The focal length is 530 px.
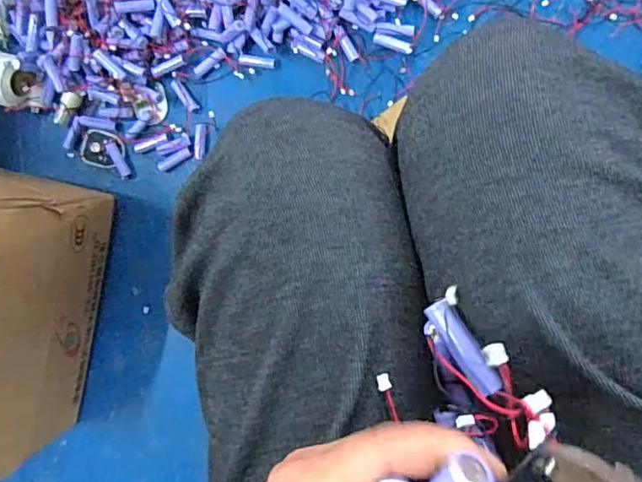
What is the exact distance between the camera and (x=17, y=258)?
1.891 feet

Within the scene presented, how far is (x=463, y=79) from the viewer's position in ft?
0.781

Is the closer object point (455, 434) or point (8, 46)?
point (455, 434)

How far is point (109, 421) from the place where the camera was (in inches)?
30.43

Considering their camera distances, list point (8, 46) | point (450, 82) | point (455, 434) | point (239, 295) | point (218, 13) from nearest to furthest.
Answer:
point (455, 434), point (450, 82), point (239, 295), point (218, 13), point (8, 46)

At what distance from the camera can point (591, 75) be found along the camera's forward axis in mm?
235

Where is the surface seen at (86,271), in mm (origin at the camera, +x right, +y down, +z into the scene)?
(-304, 38, 694)

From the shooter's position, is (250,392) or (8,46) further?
(8,46)

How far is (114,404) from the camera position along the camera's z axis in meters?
0.774

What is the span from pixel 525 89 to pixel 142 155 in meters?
0.624

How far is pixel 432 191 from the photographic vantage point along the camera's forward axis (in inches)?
10.02

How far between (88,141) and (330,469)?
2.282 ft

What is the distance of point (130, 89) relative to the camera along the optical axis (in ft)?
2.337

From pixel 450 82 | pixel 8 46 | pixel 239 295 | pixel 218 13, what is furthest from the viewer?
pixel 8 46

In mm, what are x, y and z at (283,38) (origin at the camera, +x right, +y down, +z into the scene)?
(-50, -267, 685)

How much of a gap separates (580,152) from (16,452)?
69.6cm

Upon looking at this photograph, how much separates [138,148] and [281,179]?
0.547 metres

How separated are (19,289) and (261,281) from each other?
44.2cm

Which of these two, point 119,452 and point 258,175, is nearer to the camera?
point 258,175

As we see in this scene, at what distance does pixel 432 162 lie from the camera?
9.82 inches

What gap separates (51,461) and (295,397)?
0.684 meters

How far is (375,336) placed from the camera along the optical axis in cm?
26.5

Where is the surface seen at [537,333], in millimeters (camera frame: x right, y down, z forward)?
(96, 40, 237)
